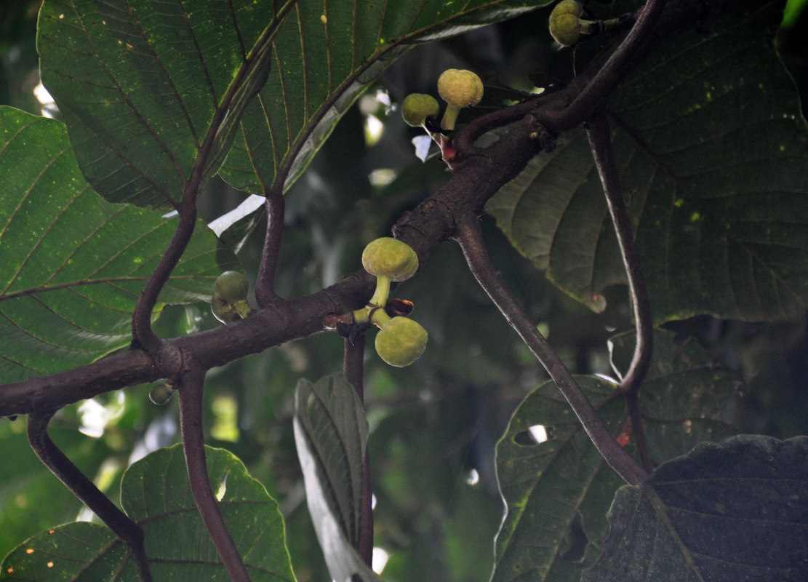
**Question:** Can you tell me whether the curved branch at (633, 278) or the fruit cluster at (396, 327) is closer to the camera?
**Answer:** The fruit cluster is closest.

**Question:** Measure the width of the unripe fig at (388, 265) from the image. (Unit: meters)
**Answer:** Around 0.021 m across.

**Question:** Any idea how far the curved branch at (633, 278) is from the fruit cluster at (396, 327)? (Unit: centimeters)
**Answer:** Looks like 14.1 cm.

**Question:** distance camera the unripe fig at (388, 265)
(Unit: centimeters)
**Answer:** 40.0 cm.

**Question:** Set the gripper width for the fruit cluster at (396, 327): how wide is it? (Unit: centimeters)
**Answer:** Maybe 3.0 cm.

